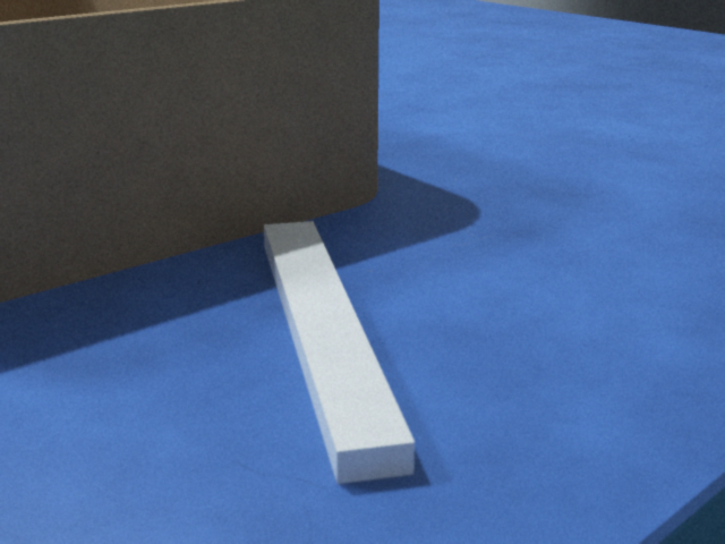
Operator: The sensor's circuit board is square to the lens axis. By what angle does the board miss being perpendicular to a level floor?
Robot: 24°
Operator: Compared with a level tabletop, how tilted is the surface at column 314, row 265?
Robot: 0°
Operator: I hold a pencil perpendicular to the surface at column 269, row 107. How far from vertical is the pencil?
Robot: 90°
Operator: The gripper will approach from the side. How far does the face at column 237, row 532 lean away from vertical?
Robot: 90°
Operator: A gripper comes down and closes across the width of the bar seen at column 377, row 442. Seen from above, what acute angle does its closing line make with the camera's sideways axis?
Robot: 12°
